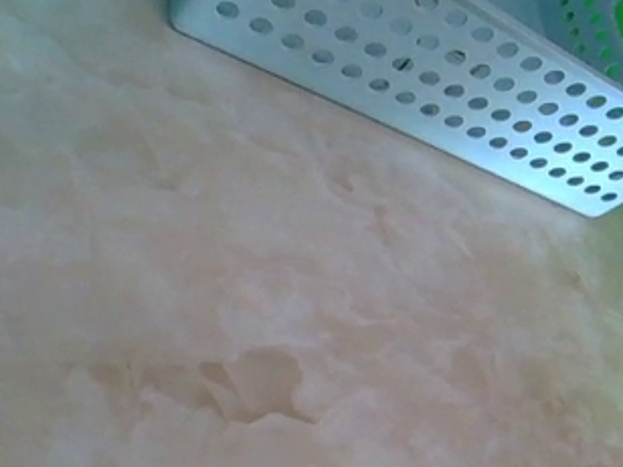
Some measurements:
Of pixel (543,265) and pixel (492,83), the camera is closer to pixel (492,83).
The depth offset of pixel (144,27) relative to pixel (138,340) is 6.9 centimeters.
Pixel (189,429) lies at a distance from pixel (543,265) of about 22.8 centimeters.
Measured in 3D, the distance from pixel (312,413) to pixel (492,83) is 16.7 centimeters.
The camera is separated from pixel (189,429) by 24.0 centimeters.
